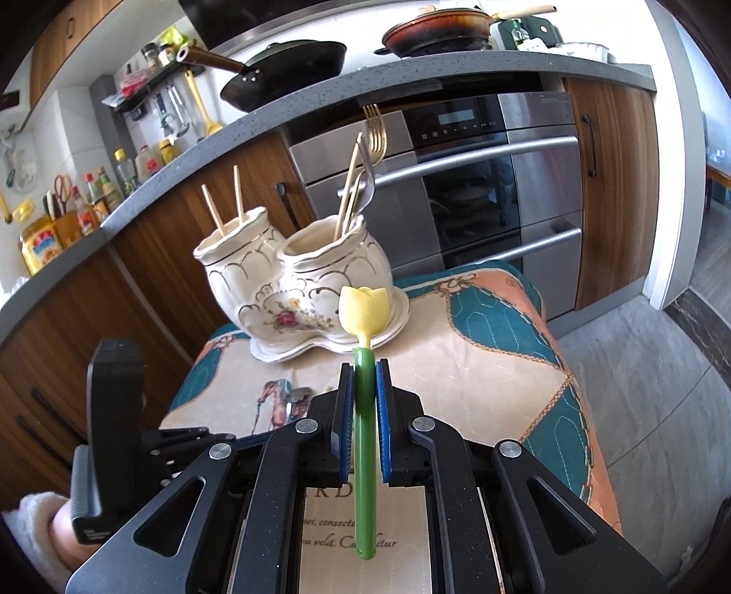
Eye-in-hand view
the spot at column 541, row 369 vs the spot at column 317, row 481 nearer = The spot at column 317, row 481
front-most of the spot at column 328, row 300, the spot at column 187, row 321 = The spot at column 328, row 300
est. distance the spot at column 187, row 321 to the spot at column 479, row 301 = 25 inches
